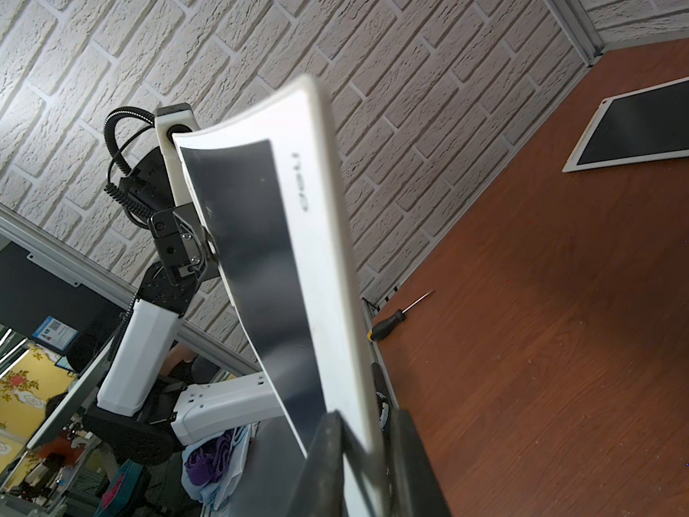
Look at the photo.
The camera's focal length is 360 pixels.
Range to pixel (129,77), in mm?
Roughly 691 mm.
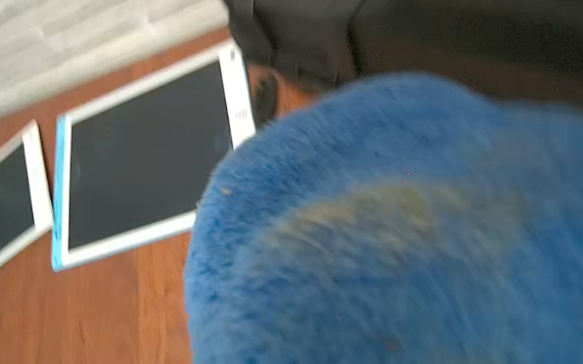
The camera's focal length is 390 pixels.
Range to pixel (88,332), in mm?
Roughly 431 mm.
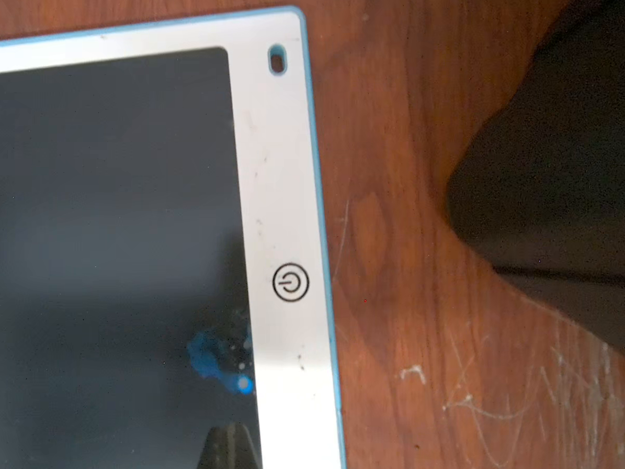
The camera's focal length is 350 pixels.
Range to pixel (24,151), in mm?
Roughly 112 mm.
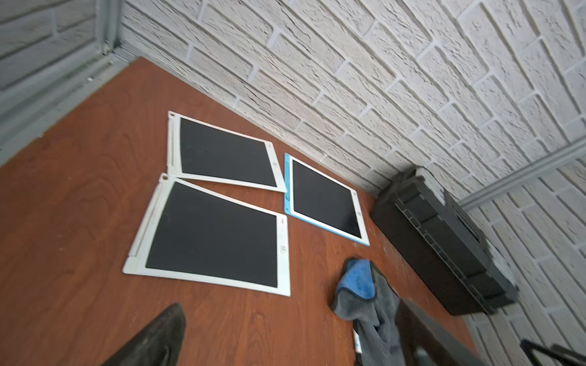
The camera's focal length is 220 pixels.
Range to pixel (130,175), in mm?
Roughly 341 mm.
